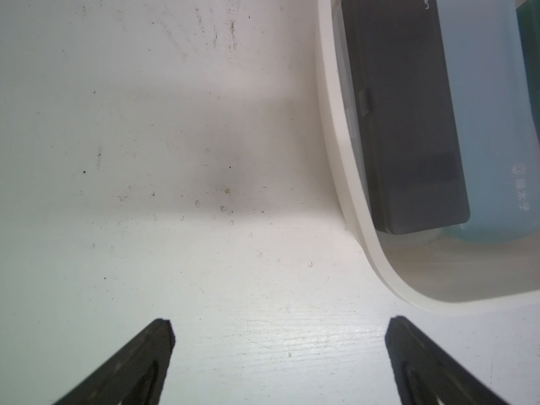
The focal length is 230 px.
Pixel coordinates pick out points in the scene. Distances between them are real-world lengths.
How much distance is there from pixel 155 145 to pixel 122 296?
121 mm

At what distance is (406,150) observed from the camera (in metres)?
0.17

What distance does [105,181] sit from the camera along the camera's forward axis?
0.647ft

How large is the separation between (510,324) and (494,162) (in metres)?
0.16

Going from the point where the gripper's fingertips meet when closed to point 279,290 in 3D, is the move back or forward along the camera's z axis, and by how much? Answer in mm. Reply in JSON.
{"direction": "forward", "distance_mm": 109}

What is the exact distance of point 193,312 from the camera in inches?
7.82

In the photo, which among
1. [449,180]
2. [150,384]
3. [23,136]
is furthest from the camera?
[23,136]

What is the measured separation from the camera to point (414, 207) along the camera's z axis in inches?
6.60

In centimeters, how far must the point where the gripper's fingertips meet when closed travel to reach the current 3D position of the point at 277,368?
13.8

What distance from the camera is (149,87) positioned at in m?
0.20

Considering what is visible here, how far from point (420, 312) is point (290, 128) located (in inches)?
8.16

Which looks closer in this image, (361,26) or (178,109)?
(361,26)

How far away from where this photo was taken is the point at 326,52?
0.13m

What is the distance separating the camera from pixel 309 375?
8.03 inches

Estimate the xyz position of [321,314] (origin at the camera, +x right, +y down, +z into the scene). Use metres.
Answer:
(0.048, 0.096, 0.206)

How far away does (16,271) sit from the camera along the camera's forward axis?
19.0cm

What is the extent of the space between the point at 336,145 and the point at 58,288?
0.24 metres

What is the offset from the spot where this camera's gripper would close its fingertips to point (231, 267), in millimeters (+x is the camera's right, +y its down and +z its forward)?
(-38, 4, 106)

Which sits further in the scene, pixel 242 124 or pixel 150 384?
pixel 242 124

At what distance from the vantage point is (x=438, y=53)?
17.3cm

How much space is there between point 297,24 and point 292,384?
310 mm

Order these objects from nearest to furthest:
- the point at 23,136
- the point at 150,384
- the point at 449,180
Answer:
the point at 150,384 < the point at 449,180 < the point at 23,136

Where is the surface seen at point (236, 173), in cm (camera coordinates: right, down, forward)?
(-3.0, -2.5, 20.5)

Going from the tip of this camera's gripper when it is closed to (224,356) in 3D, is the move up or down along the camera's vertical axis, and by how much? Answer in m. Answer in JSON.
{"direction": "down", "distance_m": 0.075}

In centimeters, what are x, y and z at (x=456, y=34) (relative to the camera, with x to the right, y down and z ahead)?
(16.0, -13.4, 18.3)

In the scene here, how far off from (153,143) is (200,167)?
44 millimetres
